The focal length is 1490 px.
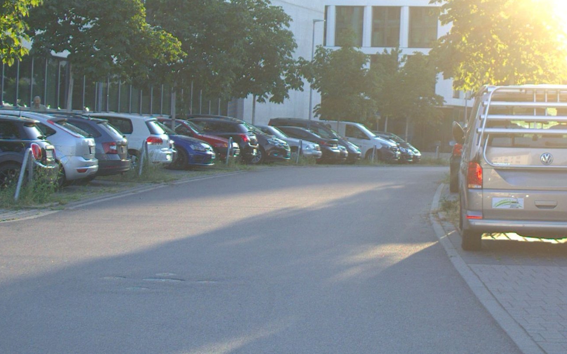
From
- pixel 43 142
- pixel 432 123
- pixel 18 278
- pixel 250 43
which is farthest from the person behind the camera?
pixel 432 123

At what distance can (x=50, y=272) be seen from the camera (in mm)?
14638

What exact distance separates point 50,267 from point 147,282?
149cm

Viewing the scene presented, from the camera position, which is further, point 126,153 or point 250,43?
point 250,43

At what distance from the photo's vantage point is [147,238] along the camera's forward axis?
19154mm

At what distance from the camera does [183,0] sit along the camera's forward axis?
142ft

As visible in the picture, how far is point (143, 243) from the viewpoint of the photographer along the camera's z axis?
18.4 metres

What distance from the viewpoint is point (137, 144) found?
3115 centimetres

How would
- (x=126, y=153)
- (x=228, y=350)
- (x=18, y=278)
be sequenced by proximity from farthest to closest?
(x=126, y=153) → (x=18, y=278) → (x=228, y=350)

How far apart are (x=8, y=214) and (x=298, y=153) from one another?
29310mm

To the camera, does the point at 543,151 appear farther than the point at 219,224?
No

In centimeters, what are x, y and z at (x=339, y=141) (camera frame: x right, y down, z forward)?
(221, -138, 5857)

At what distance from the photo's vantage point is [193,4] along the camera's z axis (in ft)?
144

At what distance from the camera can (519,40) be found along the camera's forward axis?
72.7 ft

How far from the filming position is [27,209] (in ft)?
76.3

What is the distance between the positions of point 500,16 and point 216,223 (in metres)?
5.38

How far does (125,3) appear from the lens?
32951 millimetres

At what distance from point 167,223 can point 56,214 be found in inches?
86.9

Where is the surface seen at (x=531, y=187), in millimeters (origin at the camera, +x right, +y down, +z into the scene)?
(2786, 110, 16832)

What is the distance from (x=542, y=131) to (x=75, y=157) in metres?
13.5

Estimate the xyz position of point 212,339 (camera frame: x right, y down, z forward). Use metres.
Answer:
(-0.50, 1.15, 10.64)

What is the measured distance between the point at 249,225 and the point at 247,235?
6.86 ft

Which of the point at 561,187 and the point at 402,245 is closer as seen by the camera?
the point at 561,187
